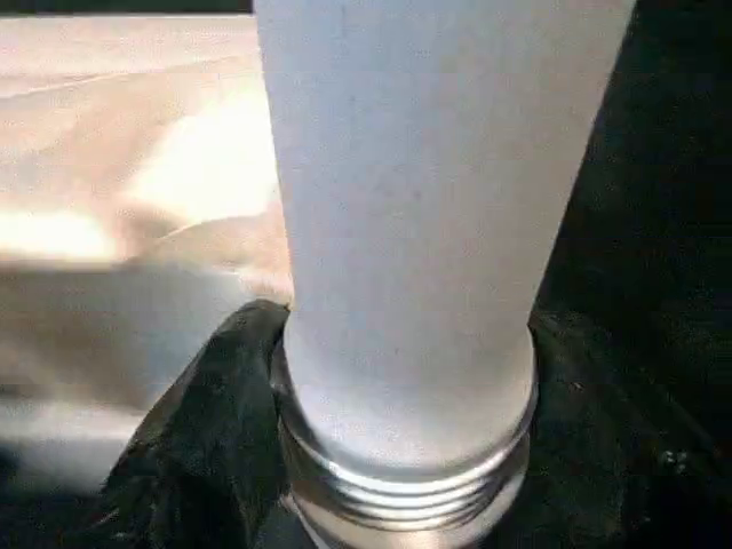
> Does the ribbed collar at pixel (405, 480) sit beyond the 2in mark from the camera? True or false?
True.
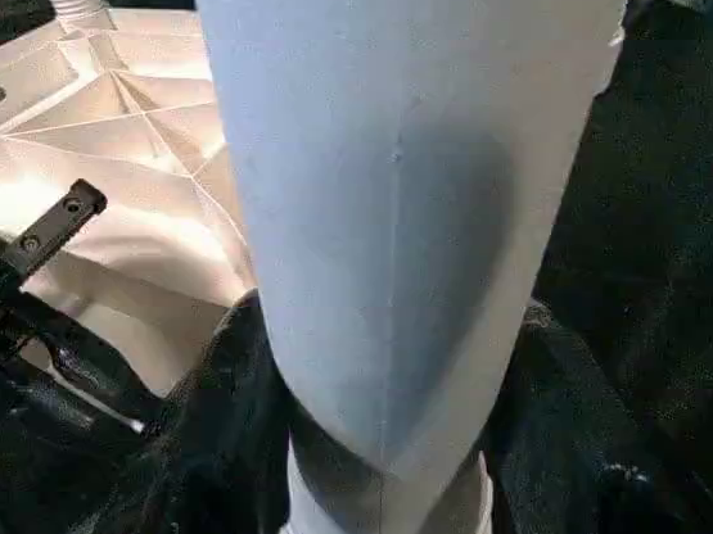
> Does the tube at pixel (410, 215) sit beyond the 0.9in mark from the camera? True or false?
True.
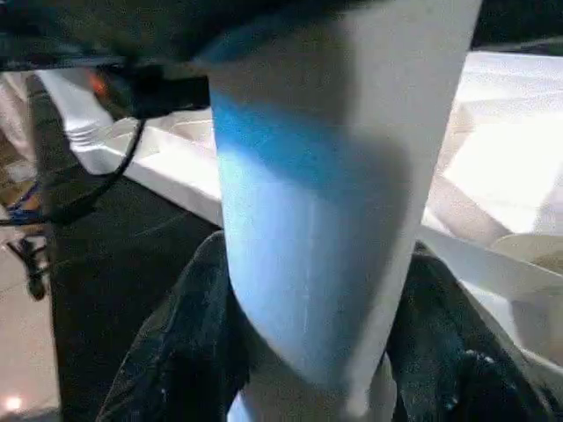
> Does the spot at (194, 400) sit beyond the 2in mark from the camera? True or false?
True.
